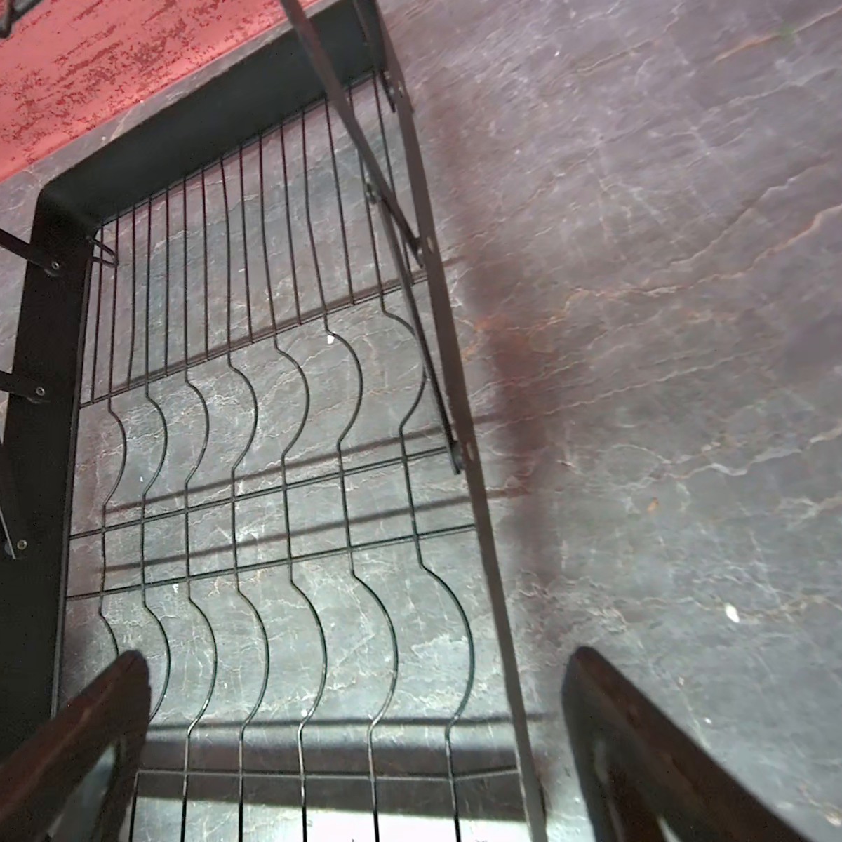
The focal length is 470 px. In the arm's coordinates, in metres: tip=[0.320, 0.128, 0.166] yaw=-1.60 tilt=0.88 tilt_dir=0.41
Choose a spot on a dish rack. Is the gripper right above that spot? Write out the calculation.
Dish rack: at (234, 460)
Where the gripper would land: (492, 614)
Gap right in the picture ≈ -0.145 m
Gap up in the picture ≈ 0.081 m
Picture right, in the arm's axes = (cos(yaw), sin(yaw)) = (cos(-1.60), sin(-1.60)) = (-0.029, -1.000)
Picture up, in the arm's axes = (-sin(yaw), cos(yaw)) = (1.000, -0.029)
Move = gap right × picture right + gap up × picture up = -0.145 × (-0.029, -1.000) + 0.081 × (1.000, -0.029) = (0.085, 0.143) m
New position = tip + move = (0.320, 0.128) + (0.085, 0.143) = (0.405, 0.271) m
Distance to move = √(0.085² + 0.143²) = 0.166 m
Lined up (within 0.02 m)? 0.166 ≥ 0.02, so no
